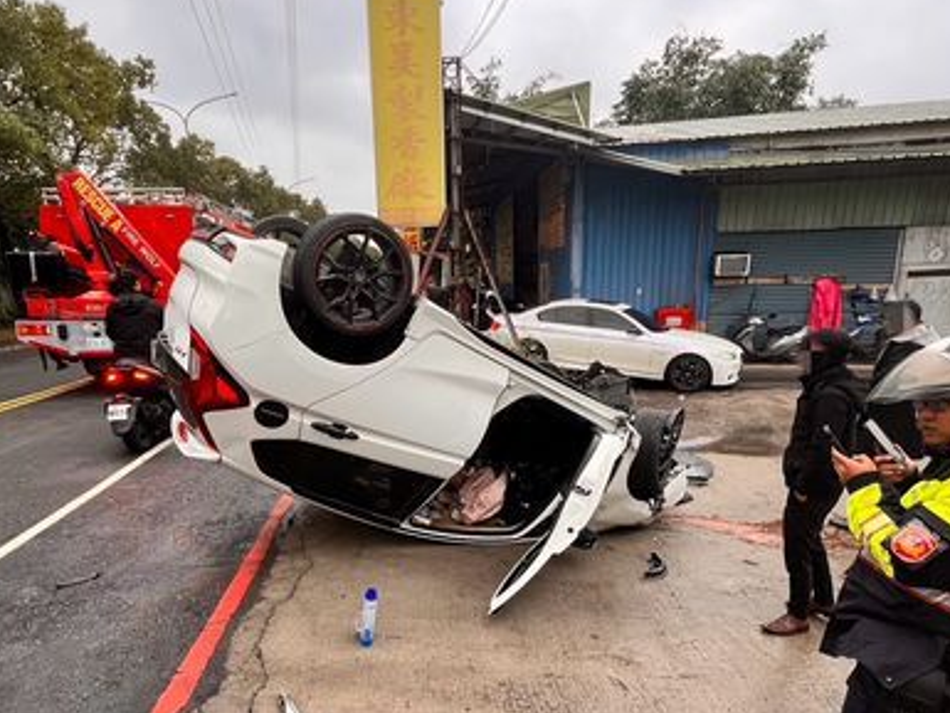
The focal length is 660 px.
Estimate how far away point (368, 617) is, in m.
3.236
